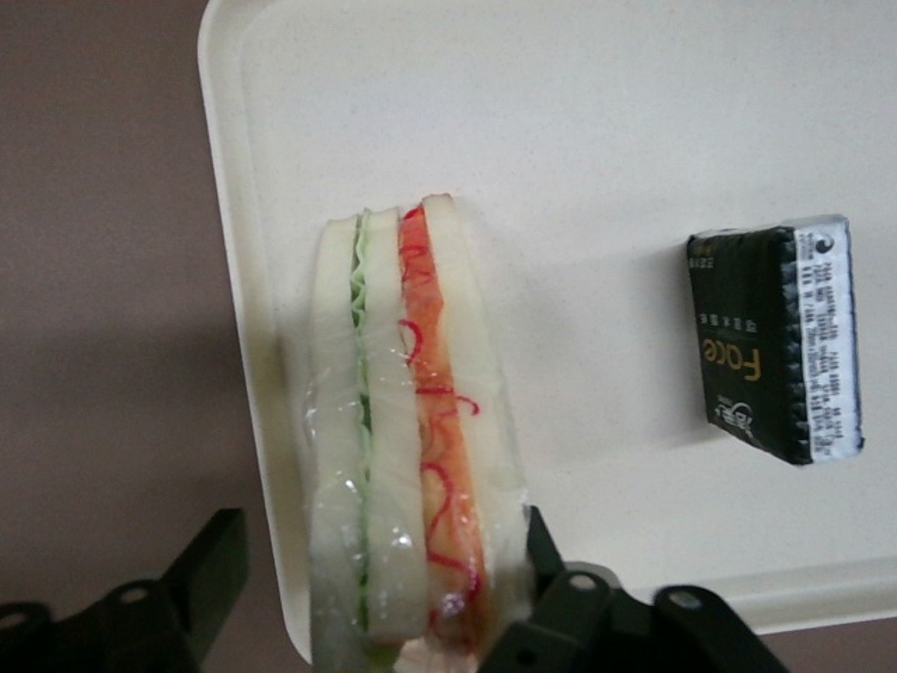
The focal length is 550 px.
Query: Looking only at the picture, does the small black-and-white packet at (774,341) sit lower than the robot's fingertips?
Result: No.
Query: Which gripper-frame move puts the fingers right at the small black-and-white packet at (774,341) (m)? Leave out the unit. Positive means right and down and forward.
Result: [+0.110, -0.052, +0.009]
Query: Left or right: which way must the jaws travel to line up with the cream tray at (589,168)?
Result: right
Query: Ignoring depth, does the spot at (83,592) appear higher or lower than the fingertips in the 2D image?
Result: Lower.
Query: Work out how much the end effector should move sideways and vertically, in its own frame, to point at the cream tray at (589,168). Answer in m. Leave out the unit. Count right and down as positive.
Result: [+0.064, -0.110]
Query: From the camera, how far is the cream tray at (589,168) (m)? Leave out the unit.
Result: 0.203
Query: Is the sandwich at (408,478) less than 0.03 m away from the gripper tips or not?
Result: No.
